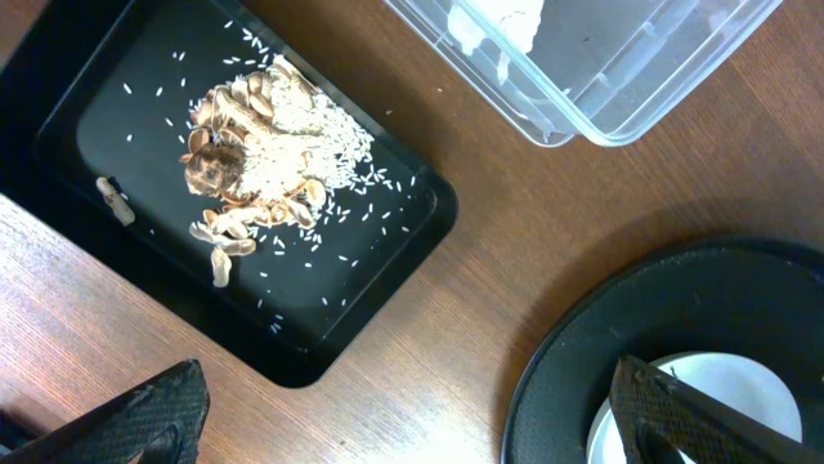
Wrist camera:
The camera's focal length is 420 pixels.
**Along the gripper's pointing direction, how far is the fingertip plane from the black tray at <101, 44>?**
In the pointing direction, the distance still to close between the jaws and the black tray at <101, 44> is 23.7 centimeters.

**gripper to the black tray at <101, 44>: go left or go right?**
In the photo, the black tray at <101, 44> is found to the left of the gripper.

